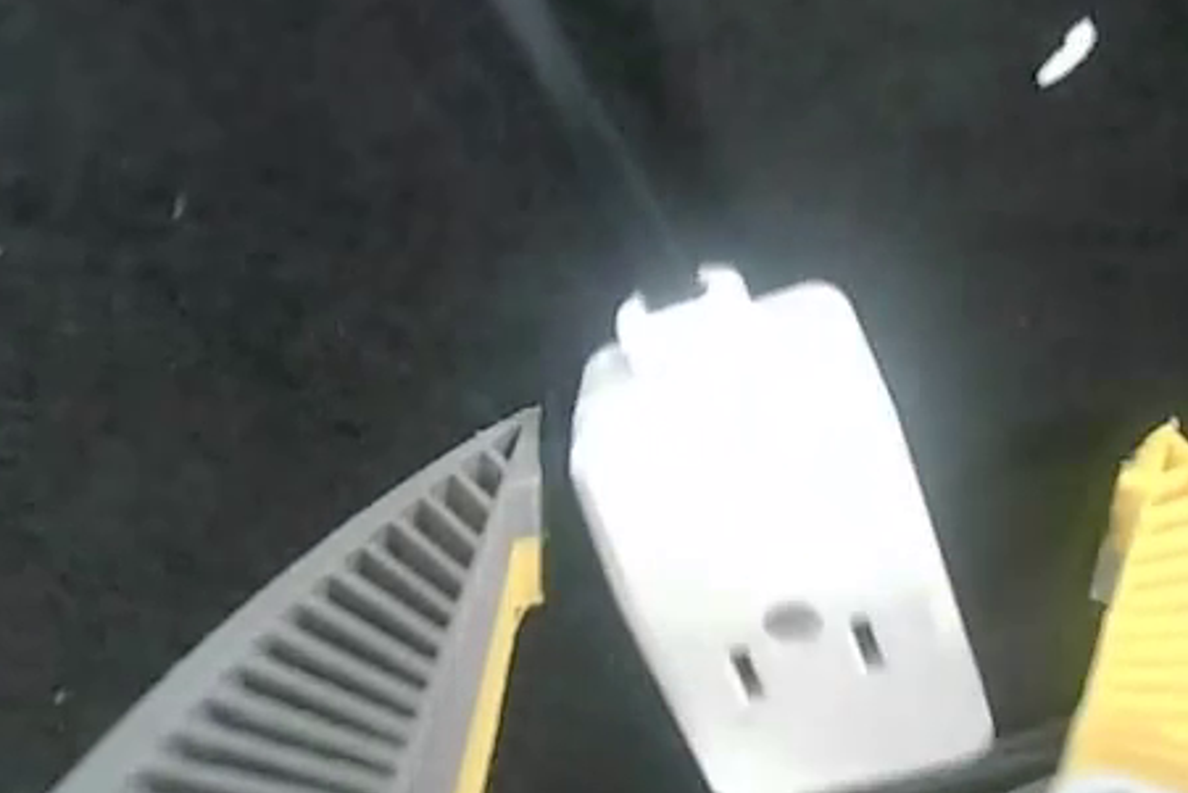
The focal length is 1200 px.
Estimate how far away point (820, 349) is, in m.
0.109
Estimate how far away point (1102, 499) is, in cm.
12.7
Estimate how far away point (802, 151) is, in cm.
11.0
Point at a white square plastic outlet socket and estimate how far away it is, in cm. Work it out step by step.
Position in the image: (746, 480)
Edge pixels: (615, 587), (918, 486)
Apparent size = √((918 - 615)² + (587 - 486)²) = 319 px
Actual size ≈ 3.0 cm
Distance from the camera = focal length · actual size / apparent size = 1200 · 3.0 / 319 = 11.3 cm
